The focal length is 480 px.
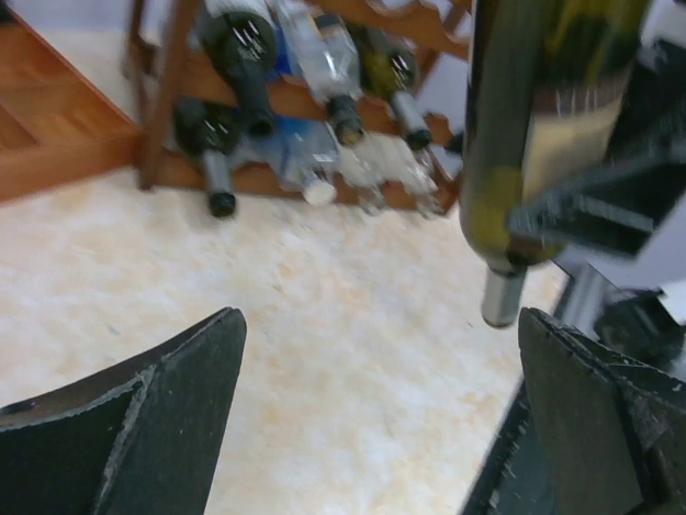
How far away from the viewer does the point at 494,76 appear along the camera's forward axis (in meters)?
0.199

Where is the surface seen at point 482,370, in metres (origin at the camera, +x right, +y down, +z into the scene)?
(0.160, 0.129, 0.531)

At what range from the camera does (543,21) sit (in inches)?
6.96

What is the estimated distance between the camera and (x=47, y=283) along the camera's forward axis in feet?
1.275

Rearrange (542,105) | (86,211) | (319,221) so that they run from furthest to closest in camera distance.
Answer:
(319,221), (86,211), (542,105)

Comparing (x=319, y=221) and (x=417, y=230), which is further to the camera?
(x=417, y=230)

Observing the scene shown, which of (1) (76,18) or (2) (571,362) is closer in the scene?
(2) (571,362)

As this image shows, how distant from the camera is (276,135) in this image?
529 mm

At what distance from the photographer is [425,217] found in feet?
2.256

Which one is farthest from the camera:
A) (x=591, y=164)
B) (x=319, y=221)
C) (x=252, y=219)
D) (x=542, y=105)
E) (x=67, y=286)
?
(x=319, y=221)

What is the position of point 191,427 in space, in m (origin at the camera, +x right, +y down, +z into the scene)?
(-0.035, 0.039, 0.111)

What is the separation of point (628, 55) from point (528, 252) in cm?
10.7

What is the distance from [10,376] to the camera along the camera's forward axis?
0.335m

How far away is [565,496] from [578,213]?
0.159m

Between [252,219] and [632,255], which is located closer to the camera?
[632,255]

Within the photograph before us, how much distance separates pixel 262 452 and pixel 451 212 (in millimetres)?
476

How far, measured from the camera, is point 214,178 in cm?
48.6

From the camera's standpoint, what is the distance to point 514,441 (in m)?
0.479

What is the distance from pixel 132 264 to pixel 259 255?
0.122 metres

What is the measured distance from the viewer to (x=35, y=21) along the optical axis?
59.0 cm

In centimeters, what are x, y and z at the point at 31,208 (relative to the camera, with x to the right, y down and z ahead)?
(-26.8, -4.3, 42.8)

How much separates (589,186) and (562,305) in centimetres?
53.2

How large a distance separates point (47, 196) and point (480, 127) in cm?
39.8
